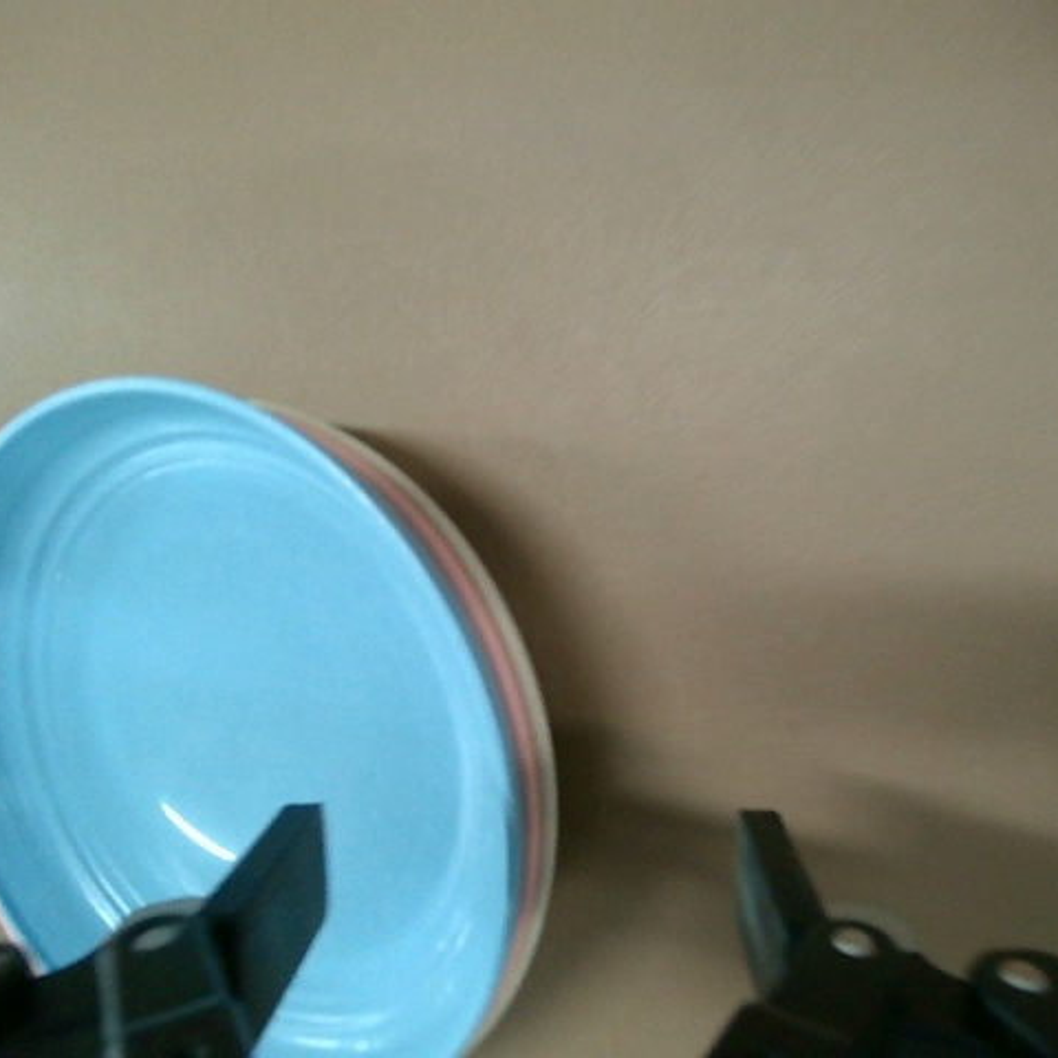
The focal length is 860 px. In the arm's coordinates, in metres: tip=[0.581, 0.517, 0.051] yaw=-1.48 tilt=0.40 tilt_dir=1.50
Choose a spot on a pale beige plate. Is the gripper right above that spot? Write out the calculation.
Pale beige plate: pixel (547, 851)
Where the gripper would land: (633, 758)
Offset right in the picture ≈ -0.012 m
Offset up in the picture ≈ -0.016 m
Picture right, in the arm's axes = (cos(yaw), sin(yaw)) = (cos(-1.48), sin(-1.48)) = (0.091, -0.996)
Picture up, in the arm's axes = (-sin(yaw), cos(yaw)) = (0.996, 0.091)
Move = offset right × picture right + offset up × picture up = -0.012 × (0.091, -0.996) + (-0.016) × (0.996, 0.091) = (-0.017, 0.010) m
Target = tip + move = (0.581, 0.517) + (-0.017, 0.010) = (0.564, 0.527) m
Distance to move = √((-0.017)² + 0.010²) = 0.01972 m
Lined up (within 0.02 m)? 0.01972 < 0.02, so yes
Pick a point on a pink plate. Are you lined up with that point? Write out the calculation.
Pink plate: pixel (512, 726)
Where the gripper would land: (633, 758)
Offset right in the picture ≈ -0.016 m
Offset up in the picture ≈ 0.015 m
Picture right, in the arm's axes = (cos(yaw), sin(yaw)) = (cos(-1.48), sin(-1.48)) = (0.091, -0.996)
Picture up, in the arm's axes = (-sin(yaw), cos(yaw)) = (0.996, 0.091)
Move = offset right × picture right + offset up × picture up = -0.016 × (0.091, -0.996) + 0.015 × (0.996, 0.091) = (0.013, 0.017) m
Target = tip + move = (0.581, 0.517) + (0.013, 0.017) = (0.594, 0.534) m
Distance to move = √(0.013² + 0.017²) = 0.021 m
Lined up (within 0.02 m)? 0.021 ≥ 0.02, so no
